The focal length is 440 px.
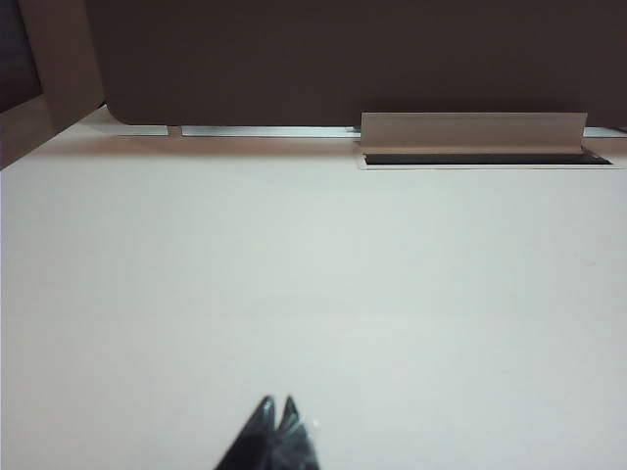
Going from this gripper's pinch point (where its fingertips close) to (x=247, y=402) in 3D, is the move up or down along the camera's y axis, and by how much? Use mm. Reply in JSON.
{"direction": "down", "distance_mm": 68}

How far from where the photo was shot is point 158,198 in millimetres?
554

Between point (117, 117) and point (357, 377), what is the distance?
0.667 meters

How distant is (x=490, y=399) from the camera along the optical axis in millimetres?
288

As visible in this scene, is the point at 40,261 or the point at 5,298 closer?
the point at 5,298

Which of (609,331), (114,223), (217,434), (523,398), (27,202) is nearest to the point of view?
(217,434)

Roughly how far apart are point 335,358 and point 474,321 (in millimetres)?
120

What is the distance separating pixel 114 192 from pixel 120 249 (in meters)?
0.153

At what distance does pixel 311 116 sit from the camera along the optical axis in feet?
2.480

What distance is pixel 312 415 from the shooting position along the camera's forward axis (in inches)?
10.87

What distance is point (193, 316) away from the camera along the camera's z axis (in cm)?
35.7

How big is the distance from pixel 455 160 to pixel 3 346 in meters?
0.603

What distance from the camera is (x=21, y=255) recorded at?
0.434 m

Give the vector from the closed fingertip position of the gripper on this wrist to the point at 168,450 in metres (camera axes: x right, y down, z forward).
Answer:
(-0.078, 0.084, 0.160)

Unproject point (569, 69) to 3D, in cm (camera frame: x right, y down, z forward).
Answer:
(39.7, -26.8, 71.6)

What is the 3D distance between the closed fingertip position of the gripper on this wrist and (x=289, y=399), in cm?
20.3

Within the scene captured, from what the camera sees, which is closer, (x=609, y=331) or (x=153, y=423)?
(x=153, y=423)

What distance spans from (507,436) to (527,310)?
0.132 meters

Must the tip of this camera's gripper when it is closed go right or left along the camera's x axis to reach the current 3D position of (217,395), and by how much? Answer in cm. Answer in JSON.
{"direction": "left", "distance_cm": 5.8}

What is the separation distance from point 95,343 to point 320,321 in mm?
168

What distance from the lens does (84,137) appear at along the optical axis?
76.0cm

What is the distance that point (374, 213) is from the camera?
522 millimetres

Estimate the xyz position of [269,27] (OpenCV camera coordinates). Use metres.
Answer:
(-0.079, -0.319, 0.684)

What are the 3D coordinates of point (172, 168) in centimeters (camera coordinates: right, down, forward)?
(-21.4, -9.7, 63.9)

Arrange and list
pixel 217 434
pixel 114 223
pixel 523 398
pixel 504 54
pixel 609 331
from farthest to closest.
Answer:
pixel 504 54
pixel 114 223
pixel 609 331
pixel 523 398
pixel 217 434

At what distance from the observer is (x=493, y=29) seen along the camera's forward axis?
2.242 feet

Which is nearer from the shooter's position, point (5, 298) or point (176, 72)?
point (5, 298)
